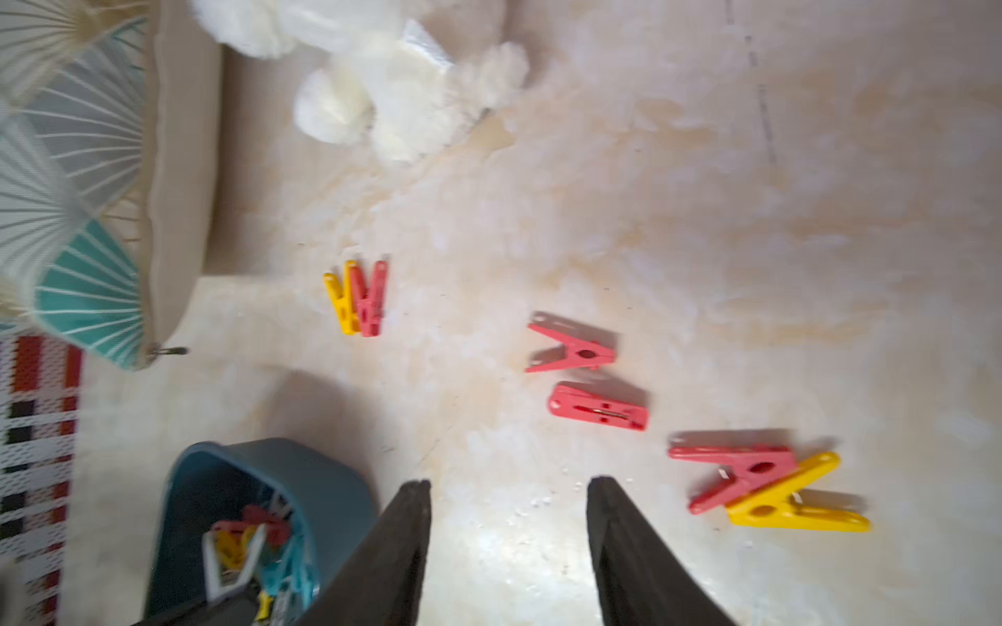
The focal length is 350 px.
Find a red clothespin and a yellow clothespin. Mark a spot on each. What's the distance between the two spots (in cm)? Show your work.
Red clothespin: at (572, 402), depth ≈ 20.7 cm
Yellow clothespin: at (767, 509), depth ≈ 17.4 cm
Difference in the image plane ≈ 10.0 cm
Depth difference = 20.7 - 17.4 = 3.3 cm
Straight-line distance = sqrt(difference in the image plane^2 + depth difference^2) = sqrt(10.0^2 + 3.3^2) = 10.5 cm
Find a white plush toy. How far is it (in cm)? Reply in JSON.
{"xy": [419, 68], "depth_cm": 18.8}
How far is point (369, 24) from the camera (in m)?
0.17
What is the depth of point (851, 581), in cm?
16.6
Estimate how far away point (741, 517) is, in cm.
17.7
